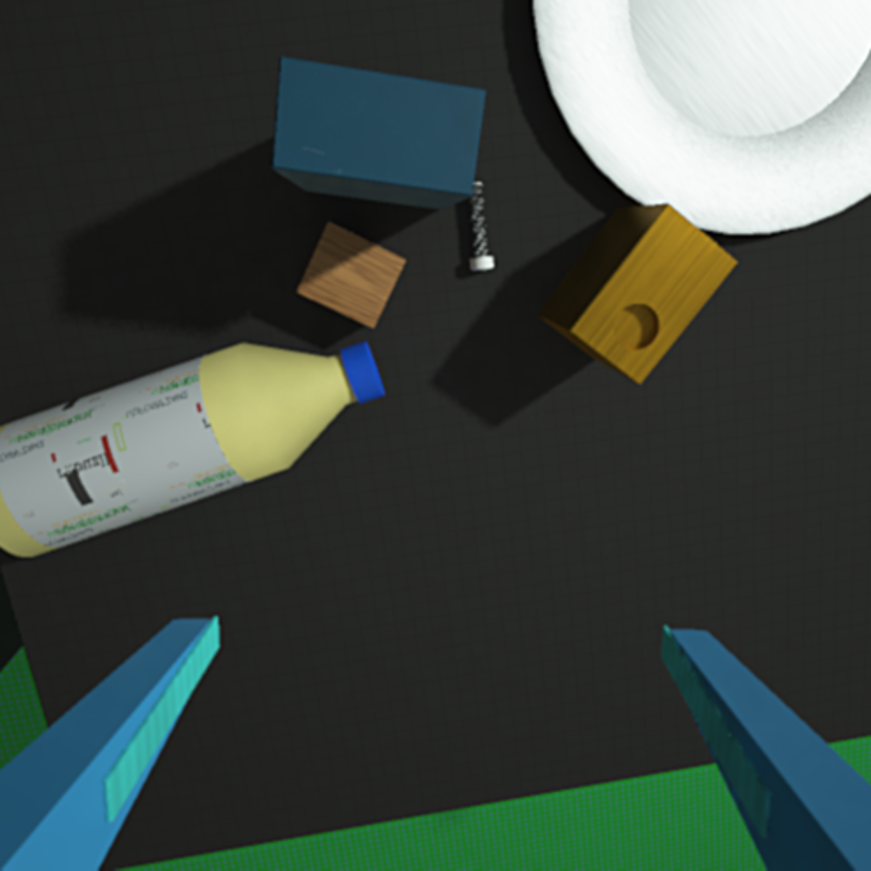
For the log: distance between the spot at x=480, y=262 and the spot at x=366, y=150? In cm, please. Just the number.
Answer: 13.5
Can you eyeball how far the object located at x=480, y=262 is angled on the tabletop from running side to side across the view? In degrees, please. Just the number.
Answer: 84
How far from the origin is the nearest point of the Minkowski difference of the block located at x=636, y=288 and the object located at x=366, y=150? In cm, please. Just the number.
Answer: 7.9
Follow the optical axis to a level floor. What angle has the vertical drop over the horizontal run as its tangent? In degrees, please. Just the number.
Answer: 73
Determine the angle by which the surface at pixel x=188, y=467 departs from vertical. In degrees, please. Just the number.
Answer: 72
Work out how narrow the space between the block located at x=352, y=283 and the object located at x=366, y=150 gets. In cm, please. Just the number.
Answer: 1.5
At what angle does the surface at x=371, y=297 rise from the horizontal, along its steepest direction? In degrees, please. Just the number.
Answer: 0
